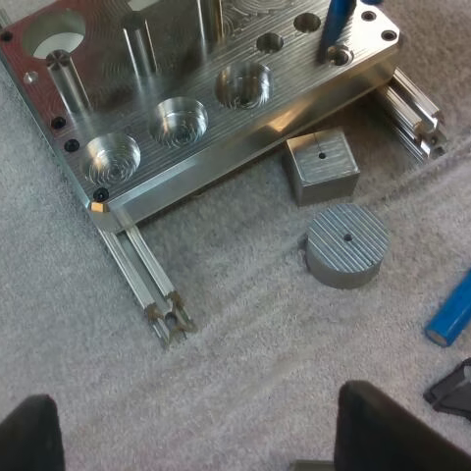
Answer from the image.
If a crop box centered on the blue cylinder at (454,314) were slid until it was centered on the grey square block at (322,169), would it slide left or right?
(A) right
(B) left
B
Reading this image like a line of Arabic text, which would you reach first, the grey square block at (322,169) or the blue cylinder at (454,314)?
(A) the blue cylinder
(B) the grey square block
A
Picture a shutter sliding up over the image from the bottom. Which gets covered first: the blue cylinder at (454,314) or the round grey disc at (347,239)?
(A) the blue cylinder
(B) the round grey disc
A
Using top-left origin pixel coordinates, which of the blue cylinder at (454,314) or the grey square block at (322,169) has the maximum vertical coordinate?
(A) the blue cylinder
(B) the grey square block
A
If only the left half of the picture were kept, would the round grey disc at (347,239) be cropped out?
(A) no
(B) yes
B
